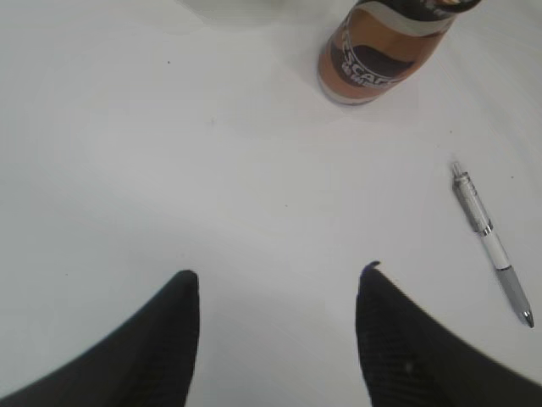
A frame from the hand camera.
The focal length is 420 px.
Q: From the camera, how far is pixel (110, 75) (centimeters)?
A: 30.1 cm
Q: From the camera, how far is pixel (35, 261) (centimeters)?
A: 28.2 cm
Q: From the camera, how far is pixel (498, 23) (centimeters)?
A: 36.9 cm
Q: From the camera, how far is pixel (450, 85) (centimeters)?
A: 35.5 cm
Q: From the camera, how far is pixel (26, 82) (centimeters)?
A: 29.0 cm
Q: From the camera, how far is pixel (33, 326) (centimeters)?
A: 27.9 cm
